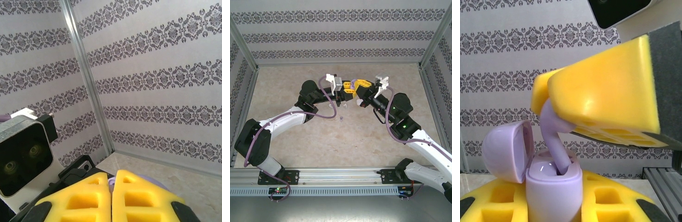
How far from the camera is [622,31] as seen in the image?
5.40 inches

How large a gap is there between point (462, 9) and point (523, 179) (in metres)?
0.697

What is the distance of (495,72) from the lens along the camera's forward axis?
24.25 inches

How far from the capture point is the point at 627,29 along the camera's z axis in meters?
0.134

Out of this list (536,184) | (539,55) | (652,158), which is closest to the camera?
(536,184)

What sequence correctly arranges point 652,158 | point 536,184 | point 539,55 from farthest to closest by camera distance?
point 652,158, point 539,55, point 536,184

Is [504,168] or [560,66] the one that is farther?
[560,66]

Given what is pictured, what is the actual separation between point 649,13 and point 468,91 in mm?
673

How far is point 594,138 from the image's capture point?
0.107 metres

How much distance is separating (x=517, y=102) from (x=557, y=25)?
0.949 feet

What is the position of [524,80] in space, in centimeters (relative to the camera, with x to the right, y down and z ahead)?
(-16.3, -10.5, 62.0)

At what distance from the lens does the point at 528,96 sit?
2.085 ft

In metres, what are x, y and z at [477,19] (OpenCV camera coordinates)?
(-0.306, -0.302, 0.568)

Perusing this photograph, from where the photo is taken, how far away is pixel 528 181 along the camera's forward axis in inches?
2.33

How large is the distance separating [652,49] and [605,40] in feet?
1.809

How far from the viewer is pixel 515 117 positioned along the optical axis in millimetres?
661

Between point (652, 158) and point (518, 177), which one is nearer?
point (518, 177)

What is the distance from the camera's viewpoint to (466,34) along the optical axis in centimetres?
58.3

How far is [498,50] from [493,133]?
610 millimetres

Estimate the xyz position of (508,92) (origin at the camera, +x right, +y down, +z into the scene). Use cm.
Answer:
(-22.3, -6.7, 63.4)

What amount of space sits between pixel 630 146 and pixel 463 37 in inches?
26.79

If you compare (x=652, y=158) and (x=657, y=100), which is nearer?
(x=657, y=100)

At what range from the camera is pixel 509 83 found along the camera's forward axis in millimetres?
626
